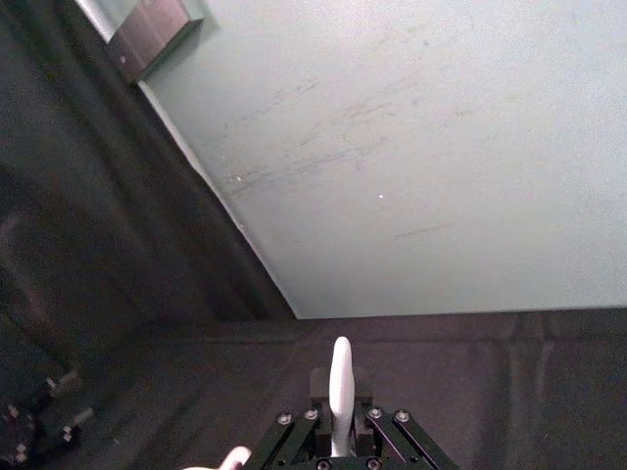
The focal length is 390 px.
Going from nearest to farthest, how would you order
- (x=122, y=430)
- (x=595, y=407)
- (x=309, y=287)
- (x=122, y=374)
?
(x=595, y=407) < (x=122, y=430) < (x=122, y=374) < (x=309, y=287)

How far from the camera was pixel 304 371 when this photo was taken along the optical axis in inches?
18.05

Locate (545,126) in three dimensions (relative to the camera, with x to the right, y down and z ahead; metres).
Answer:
(0.334, -0.157, 0.551)

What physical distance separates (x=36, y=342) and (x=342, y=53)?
2.756 ft

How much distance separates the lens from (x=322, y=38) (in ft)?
2.080

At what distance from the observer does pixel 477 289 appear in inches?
29.93

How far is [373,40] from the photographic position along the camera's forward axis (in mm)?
598

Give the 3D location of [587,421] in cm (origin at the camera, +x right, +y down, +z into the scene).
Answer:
(18.8, 12.7, 26.2)

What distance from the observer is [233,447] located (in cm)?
40.8

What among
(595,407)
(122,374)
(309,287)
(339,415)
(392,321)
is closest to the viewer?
(339,415)

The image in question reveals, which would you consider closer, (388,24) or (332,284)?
(388,24)

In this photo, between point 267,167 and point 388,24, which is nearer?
point 388,24

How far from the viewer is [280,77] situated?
2.334 feet

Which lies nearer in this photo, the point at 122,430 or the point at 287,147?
the point at 122,430

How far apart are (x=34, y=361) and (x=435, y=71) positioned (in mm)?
950

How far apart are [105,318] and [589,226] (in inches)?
38.72

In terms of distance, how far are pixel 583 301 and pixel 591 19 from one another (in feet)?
1.479

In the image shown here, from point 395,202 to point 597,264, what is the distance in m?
0.346

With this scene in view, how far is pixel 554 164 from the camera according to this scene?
0.572 metres

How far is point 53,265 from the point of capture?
830 millimetres

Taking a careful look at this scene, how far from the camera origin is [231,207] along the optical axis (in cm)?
98.7

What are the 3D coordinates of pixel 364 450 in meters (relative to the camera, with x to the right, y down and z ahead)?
(0.017, 0.072, 0.129)

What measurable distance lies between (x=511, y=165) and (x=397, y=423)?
1.893 ft
